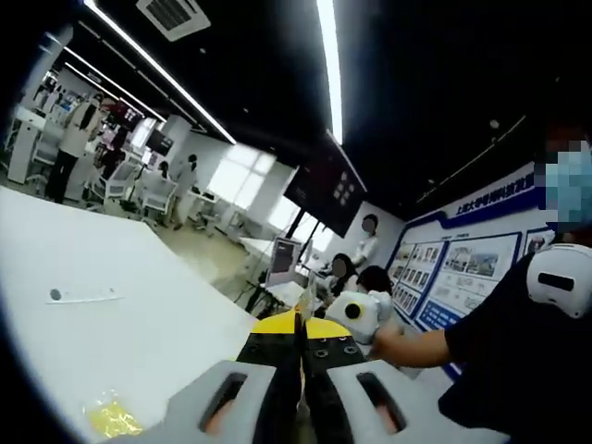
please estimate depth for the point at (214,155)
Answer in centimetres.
538cm
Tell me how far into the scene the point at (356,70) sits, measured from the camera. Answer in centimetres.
161cm
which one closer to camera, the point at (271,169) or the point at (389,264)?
the point at (389,264)
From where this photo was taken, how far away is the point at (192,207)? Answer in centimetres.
415cm
